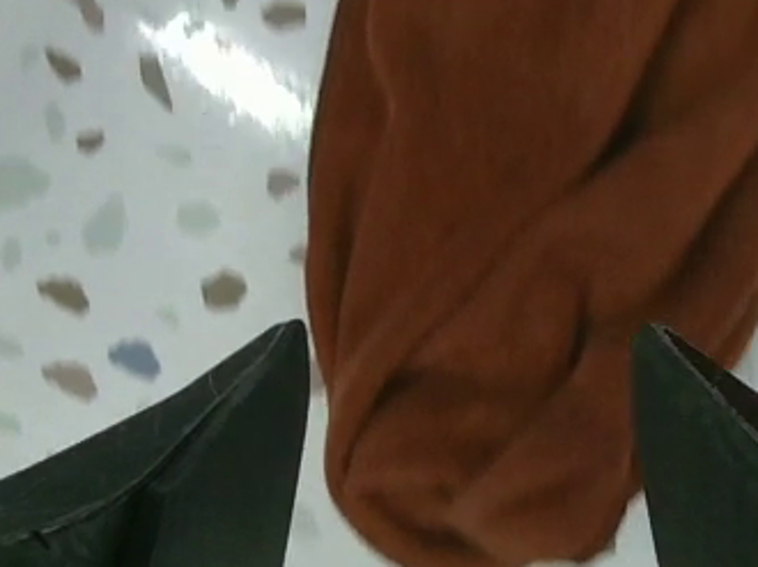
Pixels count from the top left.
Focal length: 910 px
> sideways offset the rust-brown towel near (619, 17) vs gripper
right 0.04 meters
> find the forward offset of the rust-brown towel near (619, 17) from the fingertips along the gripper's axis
0.10 meters
